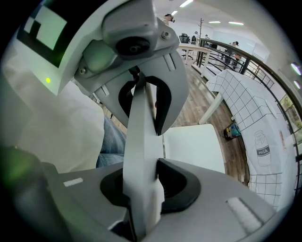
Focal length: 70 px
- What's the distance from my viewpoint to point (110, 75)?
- 2.0 inches or so.
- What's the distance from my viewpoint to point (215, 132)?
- 31.4 inches or so.
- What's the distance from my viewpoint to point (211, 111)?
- 24.0 inches or so.
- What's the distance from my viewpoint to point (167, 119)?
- 3.4 inches or so.
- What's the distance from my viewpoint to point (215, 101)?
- 20.3 inches or so.
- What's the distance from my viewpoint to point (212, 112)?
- 24.8 inches or so.
